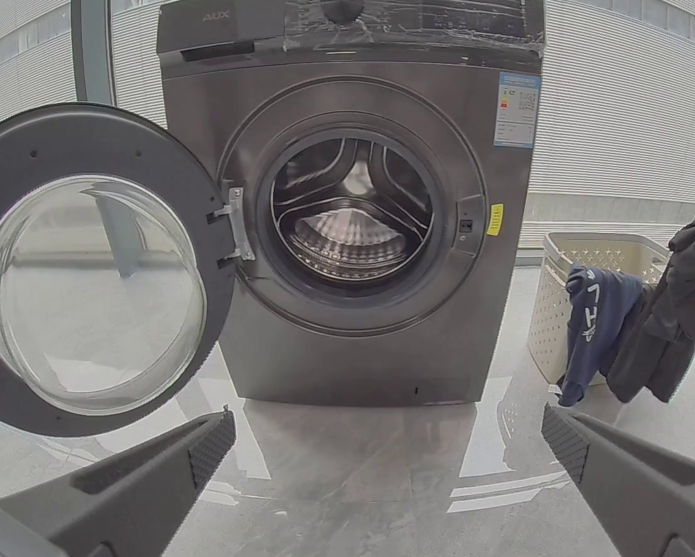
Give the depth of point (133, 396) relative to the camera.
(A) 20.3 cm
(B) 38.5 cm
(B)
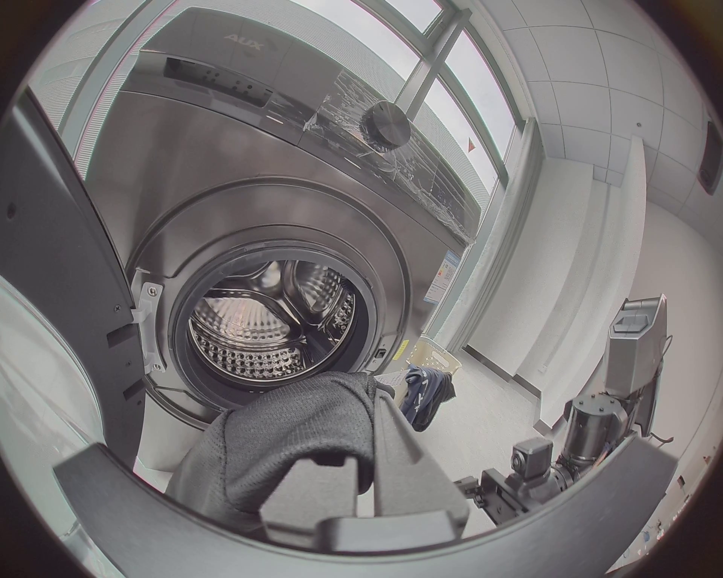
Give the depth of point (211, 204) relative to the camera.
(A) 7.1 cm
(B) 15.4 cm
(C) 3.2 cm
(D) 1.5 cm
(B)
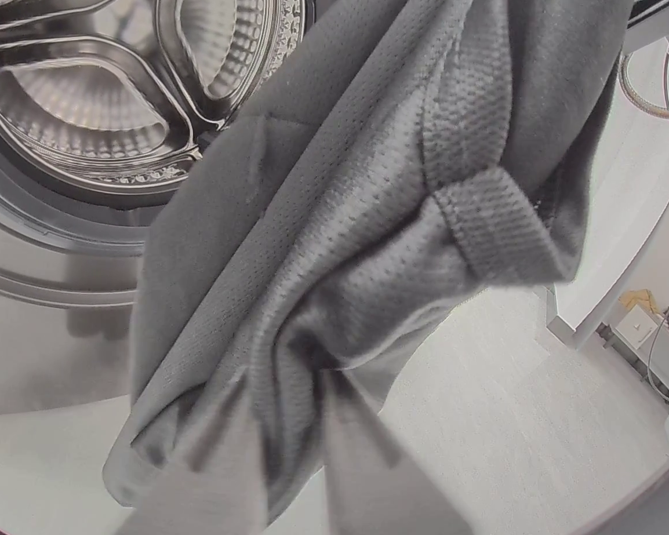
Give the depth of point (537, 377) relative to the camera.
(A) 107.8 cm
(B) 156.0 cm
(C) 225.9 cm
(A)
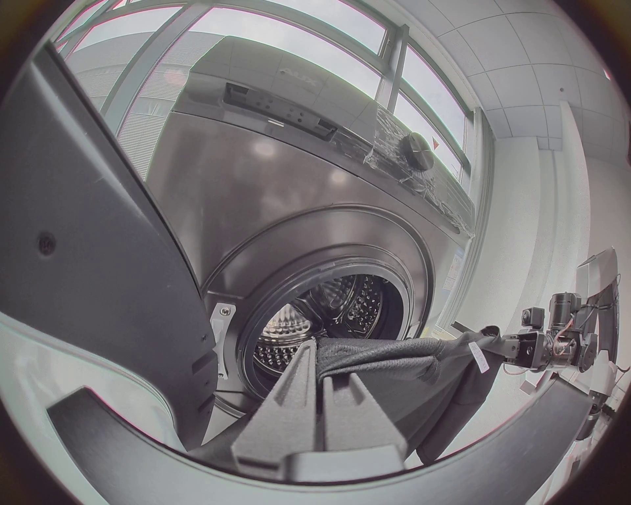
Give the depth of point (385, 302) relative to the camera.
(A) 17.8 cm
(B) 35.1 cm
(B)
